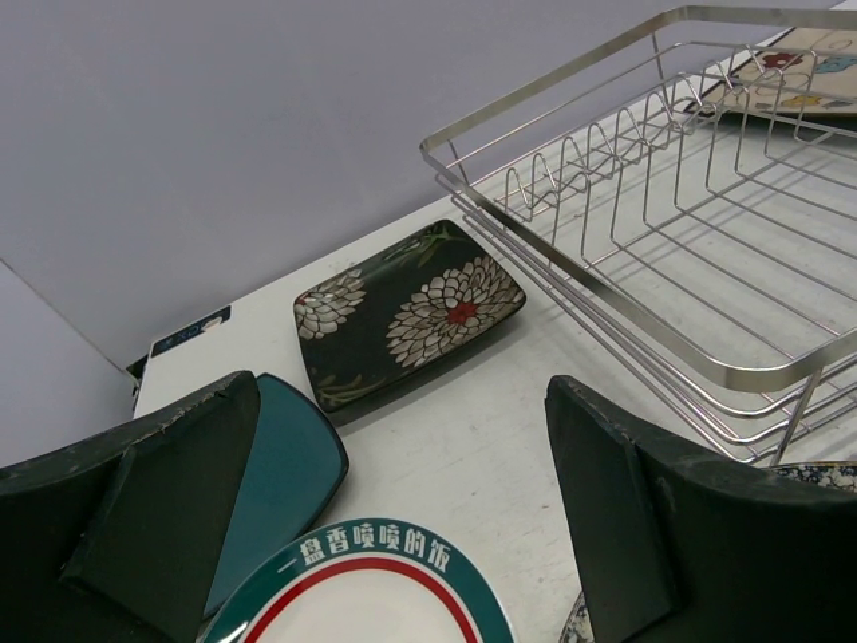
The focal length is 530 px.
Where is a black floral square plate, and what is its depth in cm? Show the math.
Position in the image: (382, 320)
Endpoints: (304, 362), (494, 261)
Size in pixels = √((494 - 304)² + (362 - 261)²) = 215 px
Physical size ≈ 19.6 cm
Distance from the camera = focal length · physical size / size in pixels = 530 · 19.6 / 215 = 48.3 cm
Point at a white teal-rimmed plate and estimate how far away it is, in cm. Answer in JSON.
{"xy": [367, 579], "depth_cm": 31.4}
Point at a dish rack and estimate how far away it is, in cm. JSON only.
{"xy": [683, 220], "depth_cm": 45.9}
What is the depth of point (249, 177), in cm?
59.5
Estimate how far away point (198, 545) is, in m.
0.11
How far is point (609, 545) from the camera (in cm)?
9.9
